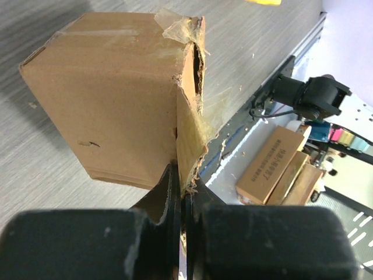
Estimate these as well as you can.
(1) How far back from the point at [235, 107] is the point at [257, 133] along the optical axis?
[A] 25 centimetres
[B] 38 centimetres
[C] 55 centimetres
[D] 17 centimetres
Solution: [D]
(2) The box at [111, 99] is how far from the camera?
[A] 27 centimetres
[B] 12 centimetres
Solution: [B]
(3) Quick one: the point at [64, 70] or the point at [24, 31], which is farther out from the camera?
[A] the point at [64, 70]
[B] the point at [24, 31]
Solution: [B]
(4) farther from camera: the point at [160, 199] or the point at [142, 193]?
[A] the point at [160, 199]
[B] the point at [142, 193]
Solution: [B]
